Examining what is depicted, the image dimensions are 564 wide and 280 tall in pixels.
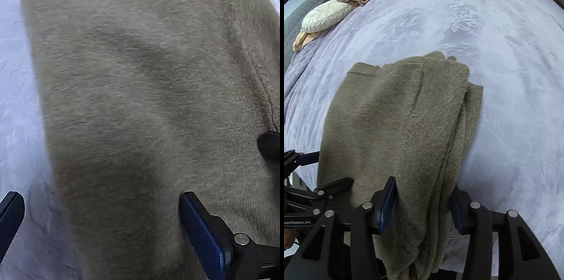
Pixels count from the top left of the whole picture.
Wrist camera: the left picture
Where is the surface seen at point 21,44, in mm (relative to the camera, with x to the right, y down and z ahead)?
(-100, -83, 154)

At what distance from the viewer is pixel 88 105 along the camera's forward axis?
116mm

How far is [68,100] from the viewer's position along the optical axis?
11.6 cm

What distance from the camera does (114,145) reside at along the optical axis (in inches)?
4.53

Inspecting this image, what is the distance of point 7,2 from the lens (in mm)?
153

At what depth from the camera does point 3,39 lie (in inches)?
5.94

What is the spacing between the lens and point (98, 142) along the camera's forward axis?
114 mm

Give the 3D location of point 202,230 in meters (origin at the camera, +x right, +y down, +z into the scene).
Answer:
(0.030, 0.040, 0.089)

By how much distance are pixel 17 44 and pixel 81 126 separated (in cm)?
11.3

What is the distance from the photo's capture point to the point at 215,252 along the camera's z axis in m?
0.074

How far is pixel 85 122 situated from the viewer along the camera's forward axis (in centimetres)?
11.5

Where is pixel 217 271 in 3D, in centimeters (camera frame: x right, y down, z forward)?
(3.2, 5.0, 6.9)

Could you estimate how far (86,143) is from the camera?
0.113 meters
